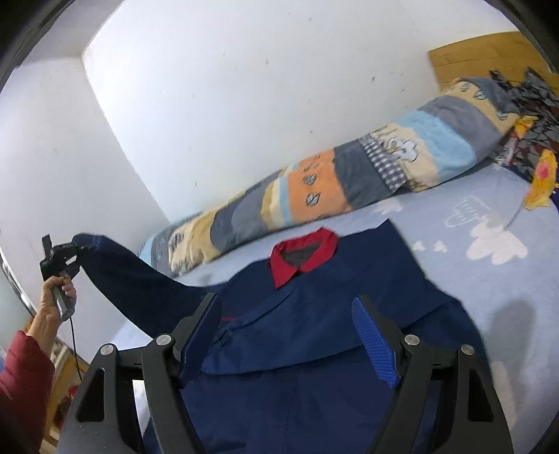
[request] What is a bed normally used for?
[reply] It is used for sleeping or resting on.
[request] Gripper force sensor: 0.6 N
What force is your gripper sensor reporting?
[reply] 0.6 N
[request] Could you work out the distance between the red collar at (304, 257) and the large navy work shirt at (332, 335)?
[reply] Approx. 231 mm.
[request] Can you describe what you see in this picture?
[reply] A dark navy garment with a red collar lies spread out on a bed beside a long patchwork cushion, while a person's hand at the left holds a black device near the end of one raised sleeve.
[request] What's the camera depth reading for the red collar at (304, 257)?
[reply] Approx. 493 mm.
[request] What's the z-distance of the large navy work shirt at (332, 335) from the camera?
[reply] Approx. 285 mm.
